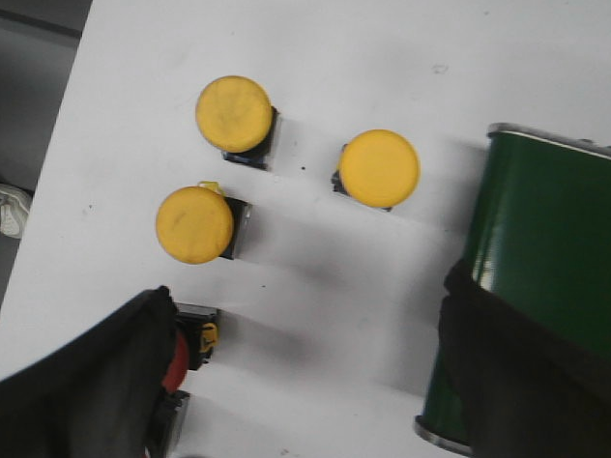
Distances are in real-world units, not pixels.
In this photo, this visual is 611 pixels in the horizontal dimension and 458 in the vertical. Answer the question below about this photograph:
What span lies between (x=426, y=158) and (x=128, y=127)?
0.638 feet

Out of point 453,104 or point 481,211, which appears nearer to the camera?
point 481,211

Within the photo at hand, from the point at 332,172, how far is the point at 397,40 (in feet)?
0.313

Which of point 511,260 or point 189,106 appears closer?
point 511,260

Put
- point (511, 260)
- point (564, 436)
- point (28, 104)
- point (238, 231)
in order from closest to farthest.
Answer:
point (564, 436) < point (511, 260) < point (238, 231) < point (28, 104)

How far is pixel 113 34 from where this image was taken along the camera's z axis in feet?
1.019

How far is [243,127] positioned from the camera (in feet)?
0.759

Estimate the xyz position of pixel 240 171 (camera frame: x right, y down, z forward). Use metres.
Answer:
(-0.042, -0.037, 0.305)

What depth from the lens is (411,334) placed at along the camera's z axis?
0.299 metres

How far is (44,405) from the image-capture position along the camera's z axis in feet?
0.231

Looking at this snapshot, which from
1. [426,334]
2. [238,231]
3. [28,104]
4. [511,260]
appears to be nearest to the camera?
[511,260]

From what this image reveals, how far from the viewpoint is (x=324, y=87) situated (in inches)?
11.94

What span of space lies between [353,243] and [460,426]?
11.8 cm

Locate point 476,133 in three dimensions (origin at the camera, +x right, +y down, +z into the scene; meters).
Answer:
(0.108, -0.060, 0.298)

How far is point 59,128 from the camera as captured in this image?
311mm

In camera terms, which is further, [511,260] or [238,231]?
[238,231]

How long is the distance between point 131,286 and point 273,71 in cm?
16.6

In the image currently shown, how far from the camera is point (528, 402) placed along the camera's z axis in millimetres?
85

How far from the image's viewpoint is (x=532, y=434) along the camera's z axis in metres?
0.084

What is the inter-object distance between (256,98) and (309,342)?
15.5cm

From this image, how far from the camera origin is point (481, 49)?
299 millimetres

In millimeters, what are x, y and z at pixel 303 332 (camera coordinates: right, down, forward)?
(-2, 65, 302)

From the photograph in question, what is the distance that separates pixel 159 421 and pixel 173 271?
0.087 metres
